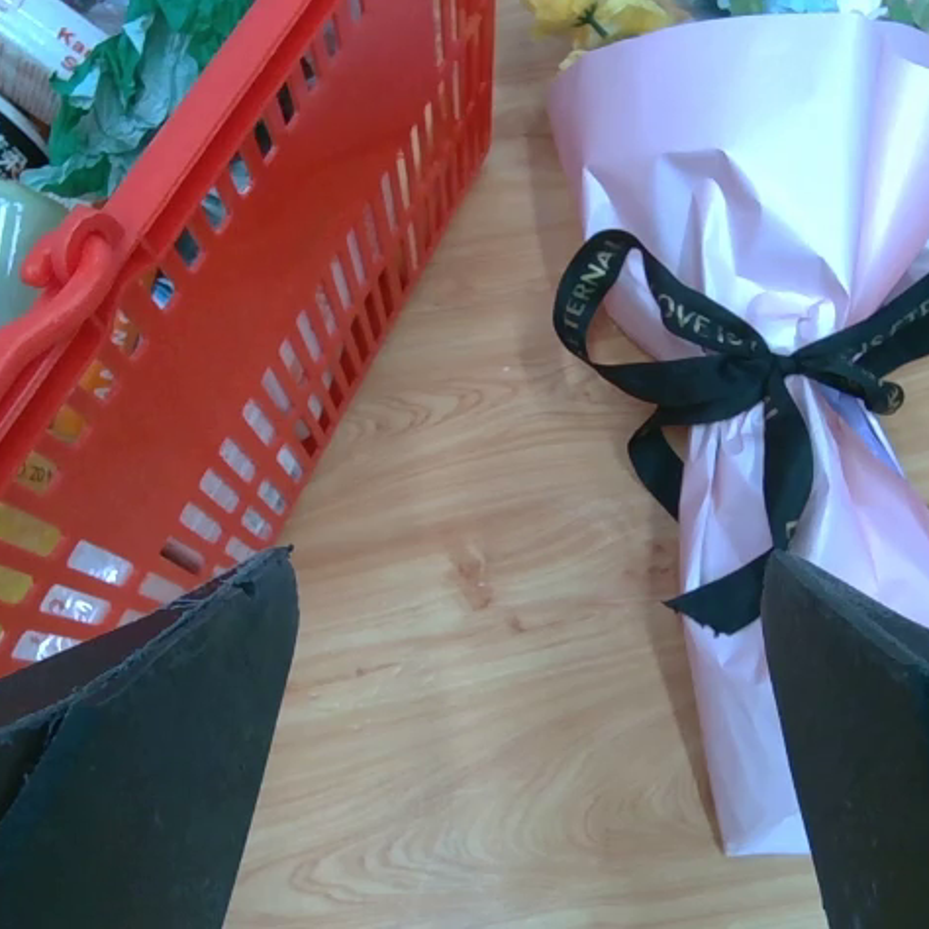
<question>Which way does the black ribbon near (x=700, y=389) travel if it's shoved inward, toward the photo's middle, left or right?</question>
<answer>left</answer>
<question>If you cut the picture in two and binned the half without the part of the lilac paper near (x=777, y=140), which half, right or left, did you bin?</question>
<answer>left</answer>
